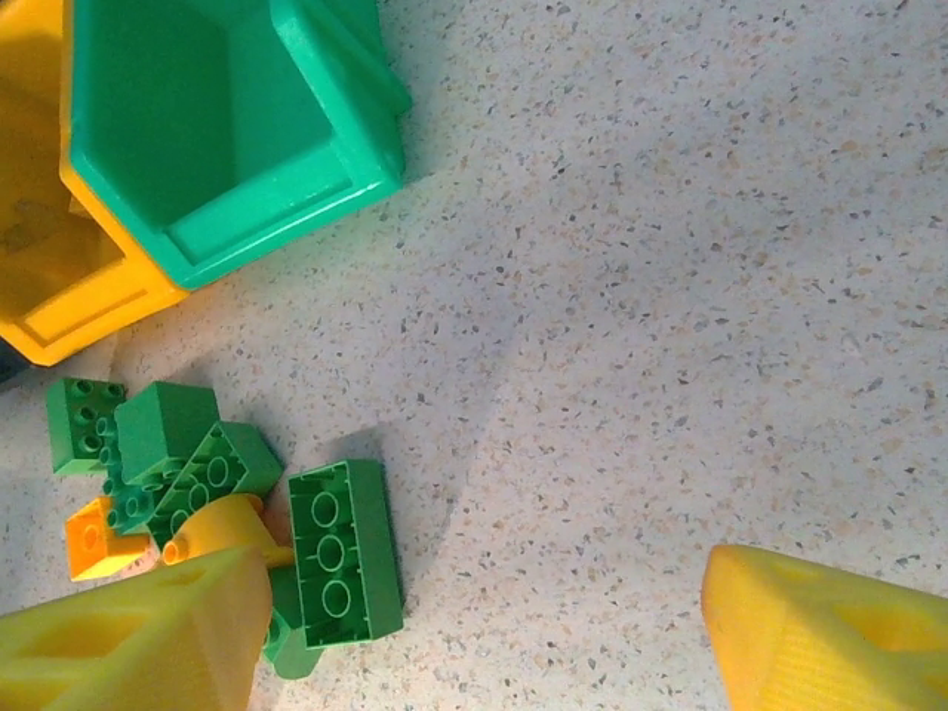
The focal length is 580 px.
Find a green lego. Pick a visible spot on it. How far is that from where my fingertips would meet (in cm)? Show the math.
Where the fingertips would meet: at (484, 576), depth ≈ 9.3 cm
Green lego: at (77, 403), depth ≈ 30.0 cm
Ahead = object depth − fingertip depth = 30.0 − 9.3 = 20.7 cm
Right of the fingertips ≈ -20.9 cm
Down from the fingertips ≈ -1.3 cm
Total distance = √(ahead² + right² + down²) = √(20.7² + (-20.9)² + (-1.3)²) = 29.4 cm
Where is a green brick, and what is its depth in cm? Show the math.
Position in the image: (166, 421)
Edge pixels: (162, 383), (175, 475)
Apparent size = √((175 − 162)² + (475 − 383)²) = 93 px
Actual size ≈ 4.3 cm
Depth = focal length × actual size ÷ apparent size = 580 × 4.3 ÷ 93 = 26.8 cm
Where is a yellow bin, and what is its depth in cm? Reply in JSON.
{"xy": [94, 282], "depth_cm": 27.5}
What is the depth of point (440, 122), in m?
0.250
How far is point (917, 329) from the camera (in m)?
0.158
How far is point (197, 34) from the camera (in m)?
0.309
